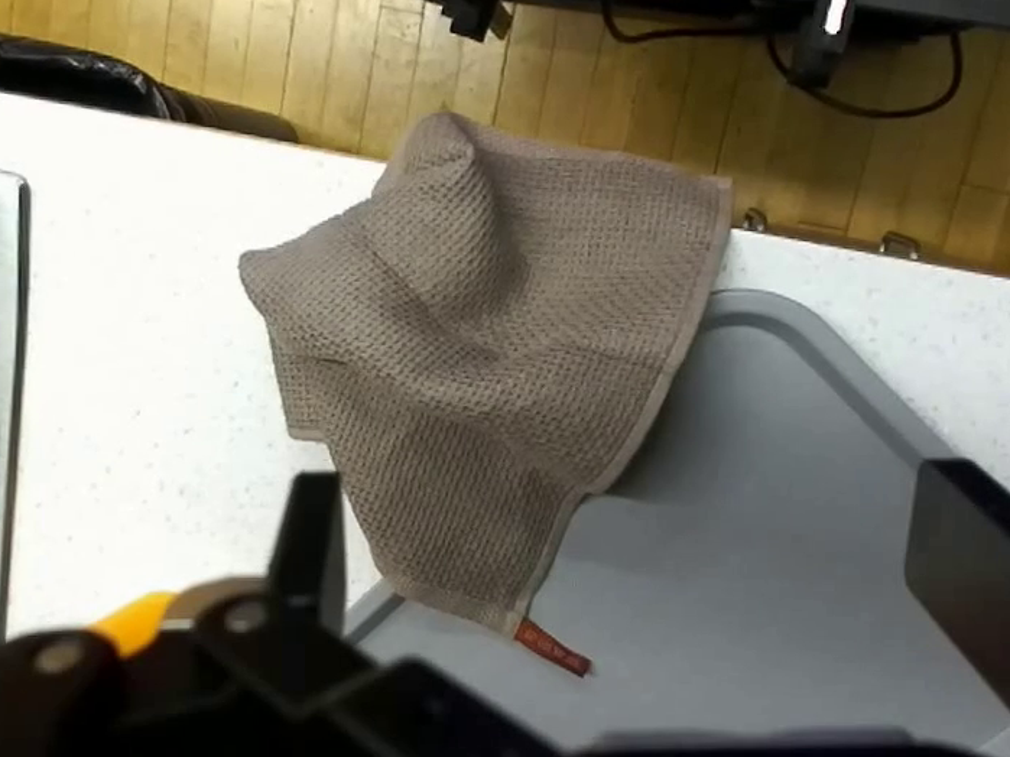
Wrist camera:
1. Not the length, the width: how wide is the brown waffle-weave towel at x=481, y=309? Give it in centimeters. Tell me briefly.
About 21.6 cm across.
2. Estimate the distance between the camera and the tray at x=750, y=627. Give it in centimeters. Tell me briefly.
57.1 cm, roughly.
